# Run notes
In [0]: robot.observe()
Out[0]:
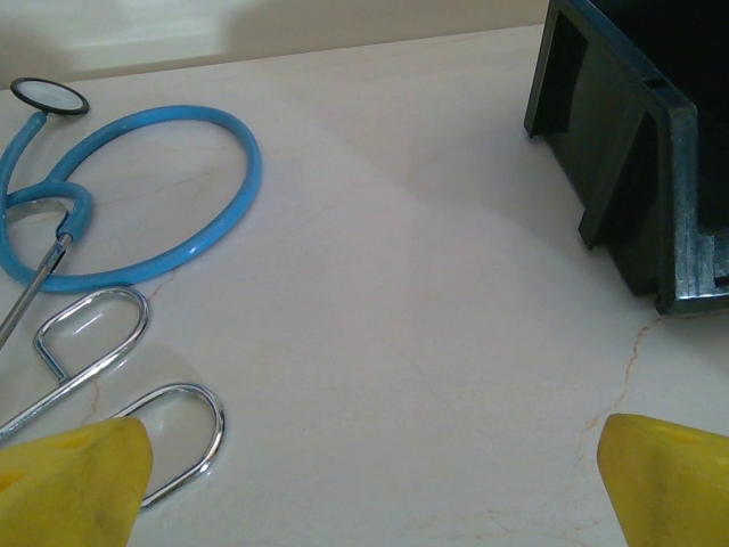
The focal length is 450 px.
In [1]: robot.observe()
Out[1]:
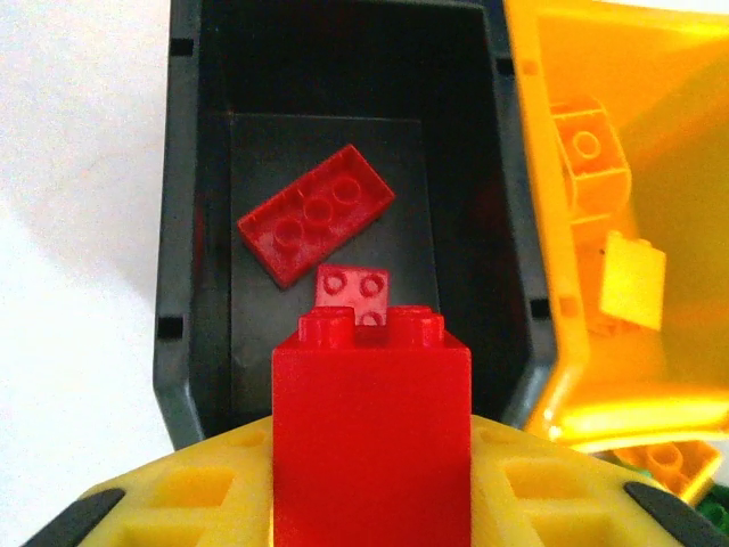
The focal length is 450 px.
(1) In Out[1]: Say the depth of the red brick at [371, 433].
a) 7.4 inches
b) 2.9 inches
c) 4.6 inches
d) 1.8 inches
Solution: b)
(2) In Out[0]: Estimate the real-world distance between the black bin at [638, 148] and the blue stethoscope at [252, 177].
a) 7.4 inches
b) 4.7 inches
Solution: a)
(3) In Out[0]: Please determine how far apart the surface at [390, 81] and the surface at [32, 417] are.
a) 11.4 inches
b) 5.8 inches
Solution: a)
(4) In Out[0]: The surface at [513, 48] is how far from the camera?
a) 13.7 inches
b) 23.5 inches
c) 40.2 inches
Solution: a)
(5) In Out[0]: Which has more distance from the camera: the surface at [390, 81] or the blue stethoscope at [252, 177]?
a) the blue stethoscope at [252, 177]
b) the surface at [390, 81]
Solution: b)
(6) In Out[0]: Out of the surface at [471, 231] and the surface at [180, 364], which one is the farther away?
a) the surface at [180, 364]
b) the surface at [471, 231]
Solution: b)
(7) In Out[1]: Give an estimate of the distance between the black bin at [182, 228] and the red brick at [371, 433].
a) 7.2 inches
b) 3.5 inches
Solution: b)
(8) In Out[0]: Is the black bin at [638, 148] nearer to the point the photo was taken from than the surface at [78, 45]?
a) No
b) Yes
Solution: b)
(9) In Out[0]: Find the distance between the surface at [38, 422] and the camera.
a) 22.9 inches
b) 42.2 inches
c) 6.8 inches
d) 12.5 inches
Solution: c)
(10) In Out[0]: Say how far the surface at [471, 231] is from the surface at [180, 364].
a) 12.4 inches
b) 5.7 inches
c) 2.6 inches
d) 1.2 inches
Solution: b)
